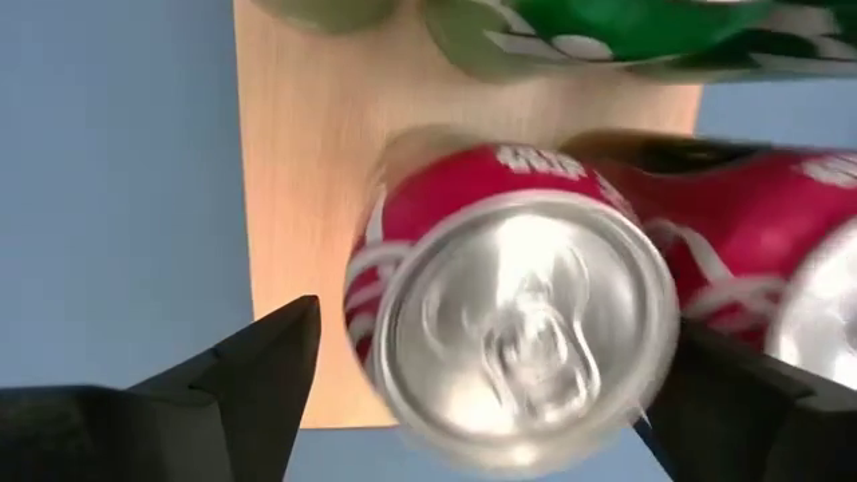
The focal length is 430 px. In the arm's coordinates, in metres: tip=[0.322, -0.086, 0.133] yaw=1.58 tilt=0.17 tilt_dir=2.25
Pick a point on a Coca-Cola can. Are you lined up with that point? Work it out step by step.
Coca-Cola can: pixel (516, 322)
Going straight down, the gripper lands at: (476, 316)
Offset right in the picture ≈ -0.001 m
Offset up in the picture ≈ 0.014 m
Picture right, in the arm's axes = (cos(yaw), sin(yaw)) = (cos(1.58), sin(1.58)) = (-0.009, 1.000)
Picture up, in the arm's axes = (-sin(yaw), cos(yaw)) = (-1.000, -0.009)
Move = offset right · picture right + offset up · picture up = -0.001 · (-0.009, 1.000) + 0.014 · (-1.000, -0.009) = (-0.014, -0.001) m
Target = tip + move = (0.322, -0.086) + (-0.014, -0.001) = (0.308, -0.087) m
Length of the move = √((-0.014)² + (-0.001)²) = 0.014 m
Lined up (within 0.02 m)? 0.014 < 0.02, so yes
